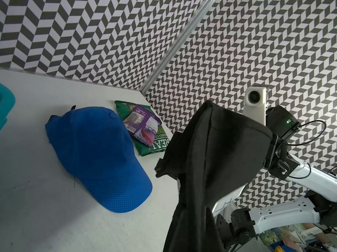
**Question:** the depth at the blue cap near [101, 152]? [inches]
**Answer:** 13.8 in

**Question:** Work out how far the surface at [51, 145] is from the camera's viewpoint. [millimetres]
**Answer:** 352 mm

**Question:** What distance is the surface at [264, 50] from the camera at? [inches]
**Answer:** 23.8 in

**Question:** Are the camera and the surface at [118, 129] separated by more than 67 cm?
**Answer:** no

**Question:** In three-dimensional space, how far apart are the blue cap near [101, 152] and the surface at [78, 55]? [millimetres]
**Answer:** 343 mm

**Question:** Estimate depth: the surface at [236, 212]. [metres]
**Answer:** 0.485 m

